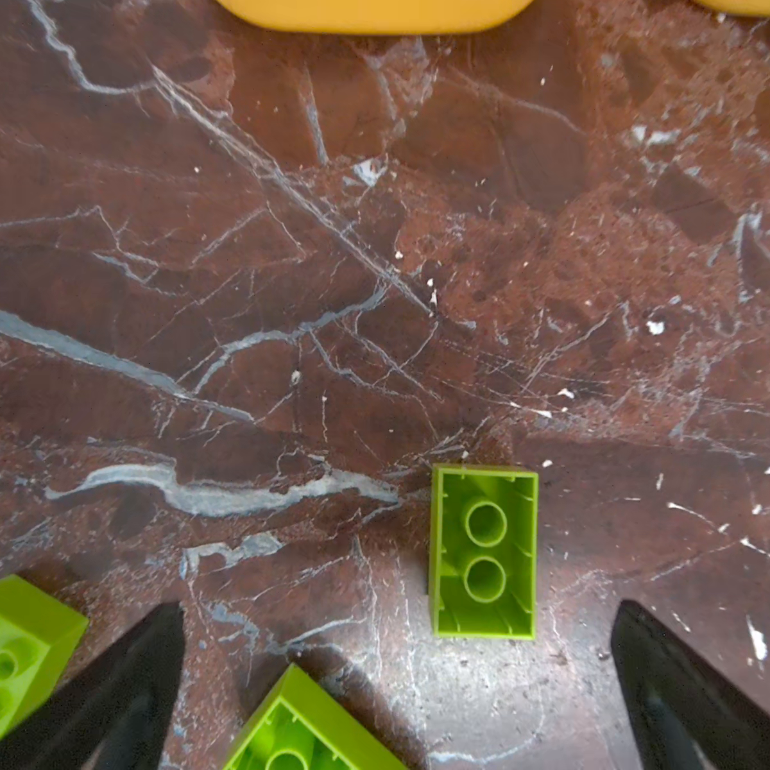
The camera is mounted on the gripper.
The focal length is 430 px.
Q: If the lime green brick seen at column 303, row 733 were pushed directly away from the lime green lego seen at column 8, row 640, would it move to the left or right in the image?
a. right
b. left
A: a.
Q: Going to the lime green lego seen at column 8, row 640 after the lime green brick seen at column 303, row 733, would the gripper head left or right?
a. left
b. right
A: a.
